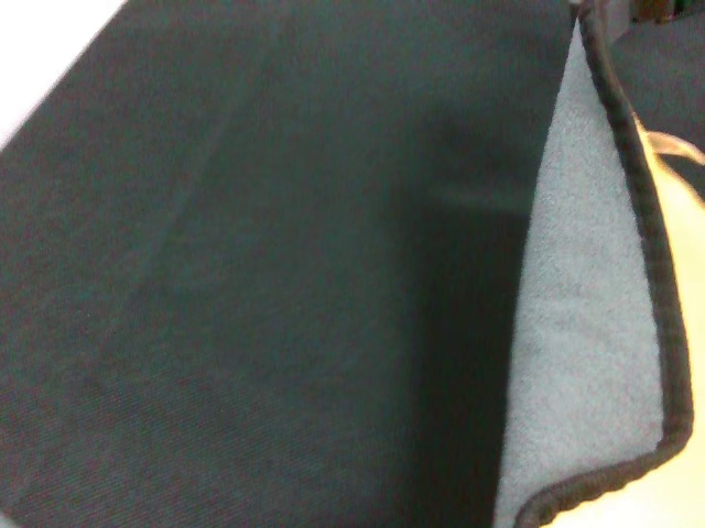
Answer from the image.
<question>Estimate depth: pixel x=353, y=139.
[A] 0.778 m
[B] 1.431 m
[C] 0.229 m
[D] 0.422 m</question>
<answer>D</answer>
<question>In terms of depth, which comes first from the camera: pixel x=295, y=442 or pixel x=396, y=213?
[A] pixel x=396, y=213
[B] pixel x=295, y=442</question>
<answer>B</answer>
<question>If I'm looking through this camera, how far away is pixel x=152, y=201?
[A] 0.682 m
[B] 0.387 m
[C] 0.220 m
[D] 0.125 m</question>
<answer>B</answer>
